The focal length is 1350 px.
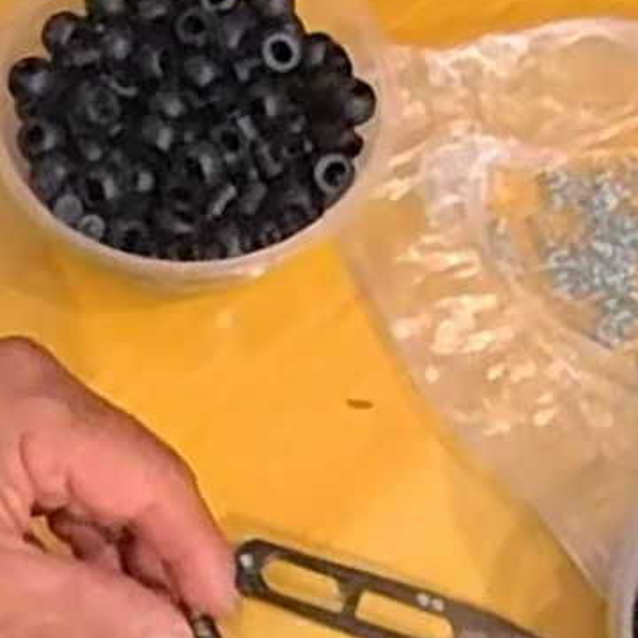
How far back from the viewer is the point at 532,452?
482 millimetres

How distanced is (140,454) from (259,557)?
11.3 cm

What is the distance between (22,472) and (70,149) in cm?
16.9

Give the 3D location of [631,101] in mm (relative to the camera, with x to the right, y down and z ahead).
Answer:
(122, -86, 546)

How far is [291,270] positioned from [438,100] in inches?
3.72

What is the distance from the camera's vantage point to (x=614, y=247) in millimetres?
517

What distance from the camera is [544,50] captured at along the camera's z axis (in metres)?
0.548

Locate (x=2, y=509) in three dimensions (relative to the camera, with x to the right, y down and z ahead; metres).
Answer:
(-0.079, 0.048, 0.337)

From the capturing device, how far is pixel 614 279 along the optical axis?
51.1 cm

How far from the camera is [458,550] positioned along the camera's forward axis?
46.8 centimetres

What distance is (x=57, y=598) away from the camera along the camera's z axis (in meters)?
0.345

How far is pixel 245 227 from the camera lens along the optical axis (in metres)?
0.466

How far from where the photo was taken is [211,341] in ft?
1.620

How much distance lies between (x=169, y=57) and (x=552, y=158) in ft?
0.499

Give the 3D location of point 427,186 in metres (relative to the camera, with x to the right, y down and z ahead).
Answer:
(0.041, -0.050, 0.520)

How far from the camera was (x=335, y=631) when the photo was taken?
449 millimetres

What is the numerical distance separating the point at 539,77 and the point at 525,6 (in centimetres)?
4.1

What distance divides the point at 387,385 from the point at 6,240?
5.93 inches
